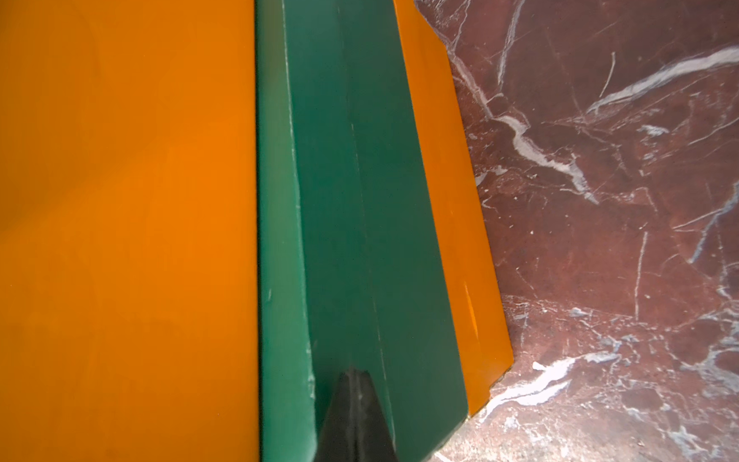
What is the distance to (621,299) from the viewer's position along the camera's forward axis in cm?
23.0

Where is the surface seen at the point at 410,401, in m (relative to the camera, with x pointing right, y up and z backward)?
(0.018, -0.072, -0.131)

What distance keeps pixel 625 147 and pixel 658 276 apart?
0.093 m

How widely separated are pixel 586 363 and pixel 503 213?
0.427 ft

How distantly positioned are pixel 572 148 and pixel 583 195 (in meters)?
0.040

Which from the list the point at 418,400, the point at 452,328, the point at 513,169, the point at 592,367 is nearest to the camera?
the point at 418,400

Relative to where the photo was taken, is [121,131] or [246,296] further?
[246,296]

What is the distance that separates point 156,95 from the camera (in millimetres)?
86

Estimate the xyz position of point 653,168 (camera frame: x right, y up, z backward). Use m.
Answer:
(0.210, 0.043, -0.224)

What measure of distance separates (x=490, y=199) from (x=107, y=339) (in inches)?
11.77

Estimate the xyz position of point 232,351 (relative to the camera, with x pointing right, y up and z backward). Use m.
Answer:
(-0.046, -0.038, -0.094)

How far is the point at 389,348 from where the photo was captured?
12.7 centimetres

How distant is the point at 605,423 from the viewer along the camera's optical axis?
0.758 ft

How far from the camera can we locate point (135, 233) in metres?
0.076

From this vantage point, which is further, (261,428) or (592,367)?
(592,367)

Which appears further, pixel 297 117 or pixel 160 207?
pixel 297 117

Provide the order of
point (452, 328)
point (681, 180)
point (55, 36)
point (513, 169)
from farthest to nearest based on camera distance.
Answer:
point (513, 169)
point (681, 180)
point (452, 328)
point (55, 36)

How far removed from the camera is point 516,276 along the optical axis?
27.6 cm

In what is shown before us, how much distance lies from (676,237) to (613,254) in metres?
0.036

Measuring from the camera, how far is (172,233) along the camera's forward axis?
8.4 cm

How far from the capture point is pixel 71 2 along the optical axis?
0.071m

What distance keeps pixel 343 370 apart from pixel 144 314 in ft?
0.209

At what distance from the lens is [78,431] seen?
0.063 metres
